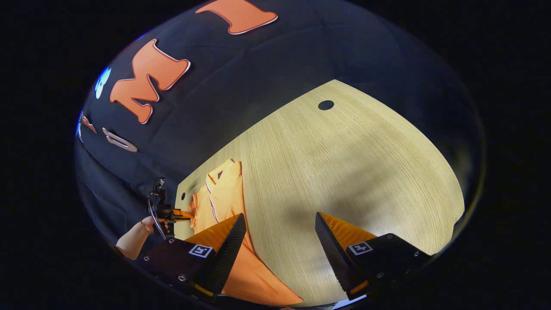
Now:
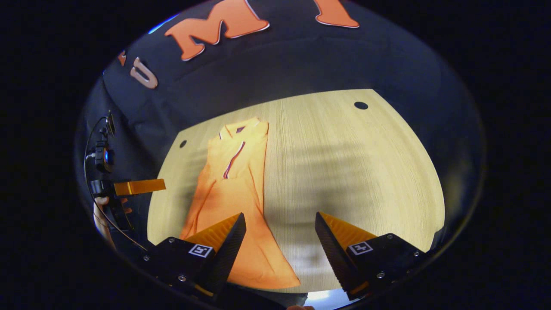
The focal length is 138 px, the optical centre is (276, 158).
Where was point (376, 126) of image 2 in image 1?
[348, 125]
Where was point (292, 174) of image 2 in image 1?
[269, 213]
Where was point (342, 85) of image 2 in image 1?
[299, 90]
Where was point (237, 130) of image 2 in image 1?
[218, 175]
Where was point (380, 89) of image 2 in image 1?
[343, 75]
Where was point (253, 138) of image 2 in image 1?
[230, 182]
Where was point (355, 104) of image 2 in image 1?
[319, 106]
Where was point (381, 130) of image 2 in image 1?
[356, 127]
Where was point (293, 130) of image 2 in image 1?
[262, 162]
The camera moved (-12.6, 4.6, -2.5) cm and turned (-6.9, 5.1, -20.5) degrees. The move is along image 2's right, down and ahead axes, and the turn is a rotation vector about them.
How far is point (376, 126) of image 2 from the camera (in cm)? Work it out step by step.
Same point in image 1: (348, 125)
Lens distortion: too large to triangulate
Estimated depth ≈ 33.5 cm
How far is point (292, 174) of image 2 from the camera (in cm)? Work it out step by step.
Same point in image 1: (269, 213)
Lens distortion: too large to triangulate
Estimated depth ≈ 33.6 cm
